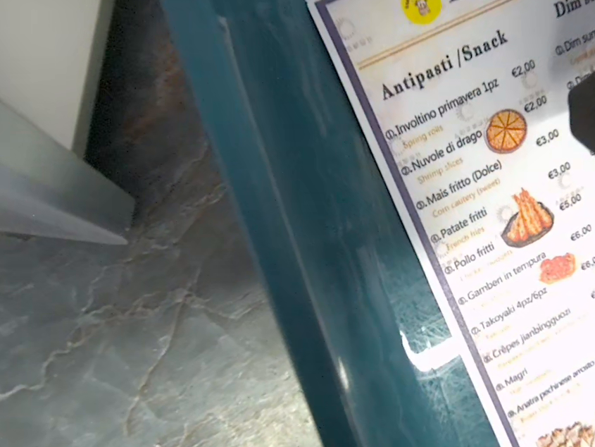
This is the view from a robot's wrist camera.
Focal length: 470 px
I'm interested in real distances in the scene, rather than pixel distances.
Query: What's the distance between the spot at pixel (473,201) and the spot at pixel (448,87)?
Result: about 3.8 cm
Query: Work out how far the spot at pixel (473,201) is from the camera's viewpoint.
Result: about 15.9 cm
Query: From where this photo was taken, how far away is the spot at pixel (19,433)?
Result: about 17.6 cm
